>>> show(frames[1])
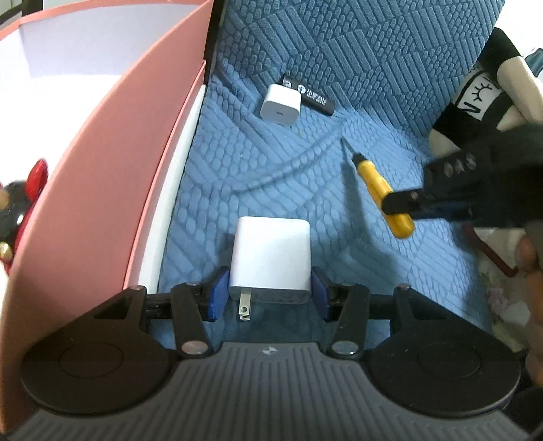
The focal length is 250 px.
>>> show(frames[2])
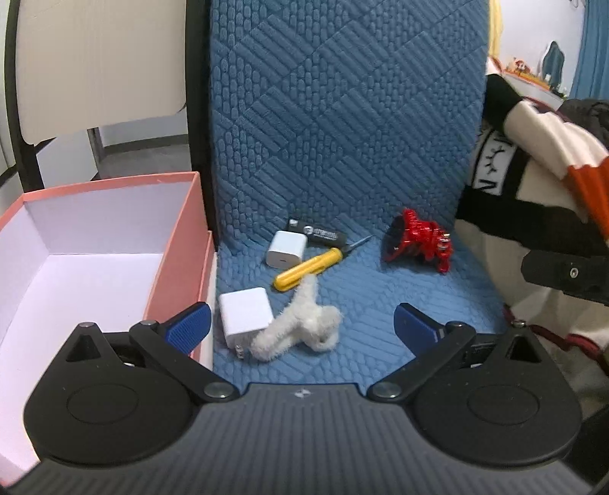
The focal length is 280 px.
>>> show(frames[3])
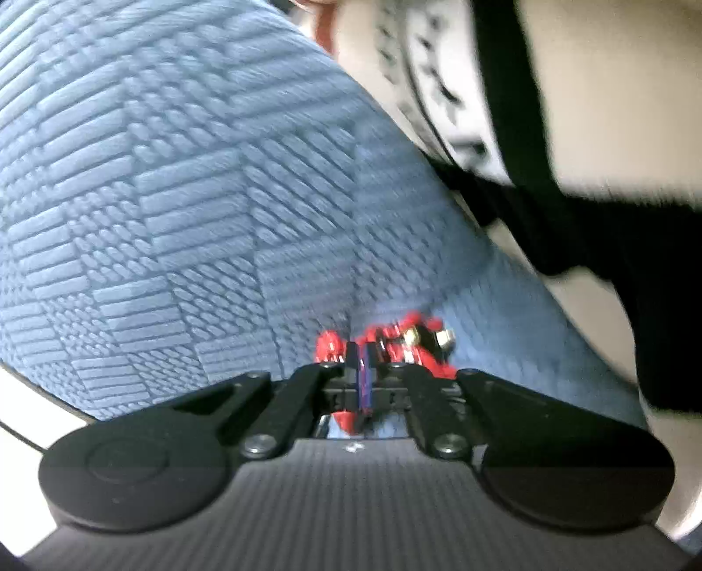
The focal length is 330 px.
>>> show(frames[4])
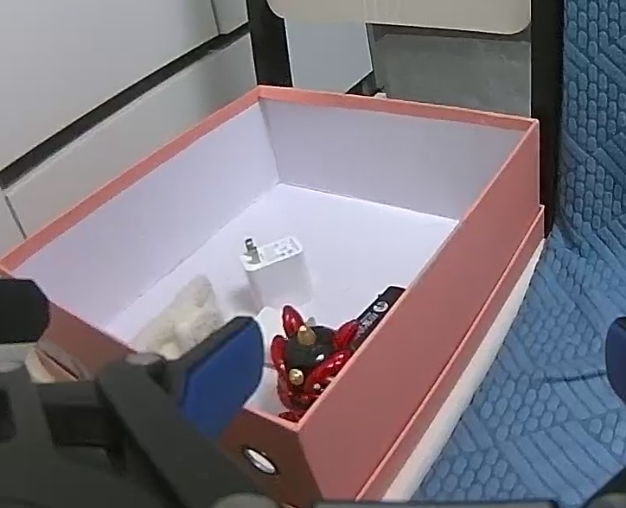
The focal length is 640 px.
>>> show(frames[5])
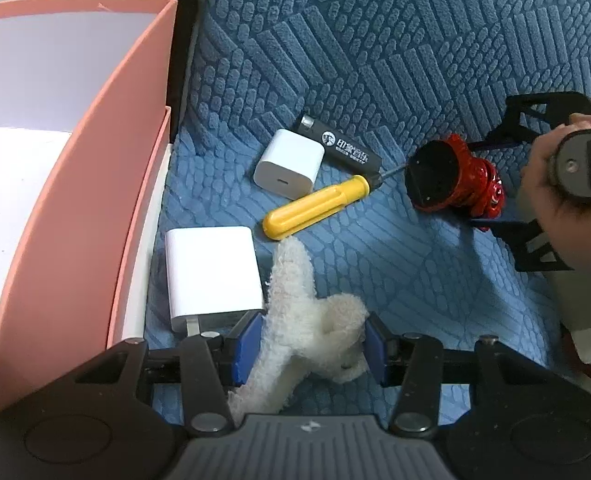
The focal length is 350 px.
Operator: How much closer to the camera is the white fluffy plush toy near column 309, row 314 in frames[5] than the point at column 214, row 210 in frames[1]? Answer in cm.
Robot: 5.6cm
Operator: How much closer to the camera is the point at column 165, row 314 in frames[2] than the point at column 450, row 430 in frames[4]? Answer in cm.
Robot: 25.6cm
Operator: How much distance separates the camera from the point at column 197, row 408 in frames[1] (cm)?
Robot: roughly 4.1cm
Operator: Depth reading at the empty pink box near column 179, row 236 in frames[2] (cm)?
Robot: roughly 23.3cm
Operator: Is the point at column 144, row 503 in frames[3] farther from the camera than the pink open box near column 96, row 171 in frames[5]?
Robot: no
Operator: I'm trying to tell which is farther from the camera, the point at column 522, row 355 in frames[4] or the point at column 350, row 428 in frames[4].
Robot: the point at column 522, row 355 in frames[4]
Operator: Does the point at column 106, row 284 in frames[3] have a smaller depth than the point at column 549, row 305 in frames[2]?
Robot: yes
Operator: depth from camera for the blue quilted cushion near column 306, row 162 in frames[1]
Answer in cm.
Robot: roughly 26.4cm
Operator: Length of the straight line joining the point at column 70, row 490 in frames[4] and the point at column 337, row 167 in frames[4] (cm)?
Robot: roughly 58.0cm
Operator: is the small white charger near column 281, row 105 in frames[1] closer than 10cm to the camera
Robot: no
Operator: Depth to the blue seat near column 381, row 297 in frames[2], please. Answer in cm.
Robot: roughly 33.2cm
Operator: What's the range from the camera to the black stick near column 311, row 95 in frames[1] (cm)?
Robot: roughly 31.1cm
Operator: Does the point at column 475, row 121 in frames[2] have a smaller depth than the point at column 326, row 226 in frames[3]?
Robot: no
